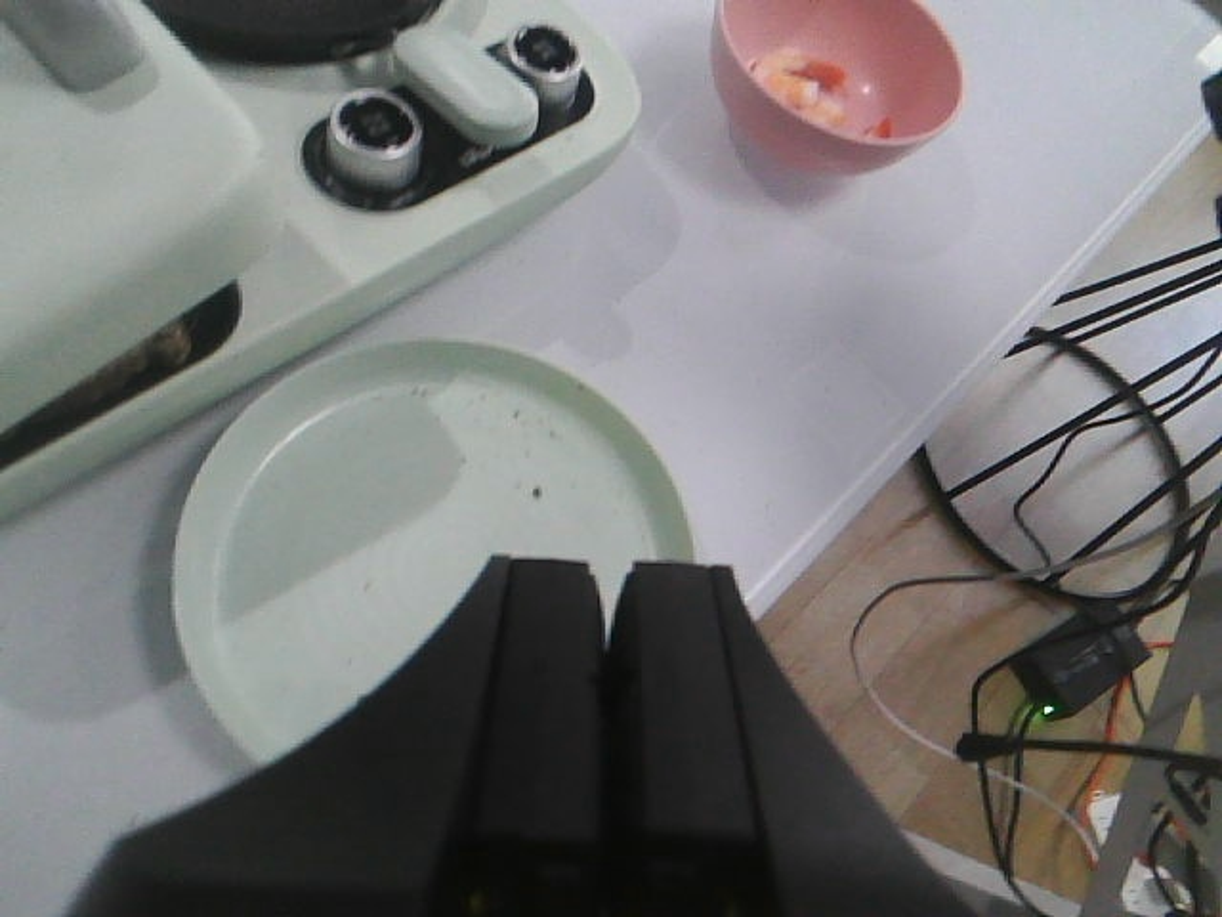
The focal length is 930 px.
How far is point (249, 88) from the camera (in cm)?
35.6
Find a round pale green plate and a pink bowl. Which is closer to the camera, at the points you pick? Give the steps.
Round pale green plate: at (354, 501), depth ≈ 35.2 cm
Pink bowl: at (892, 48), depth ≈ 51.0 cm
Comparison: 35.2 < 51.0
Closer to the camera: round pale green plate
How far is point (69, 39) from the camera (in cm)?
24.2
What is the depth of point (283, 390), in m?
0.347
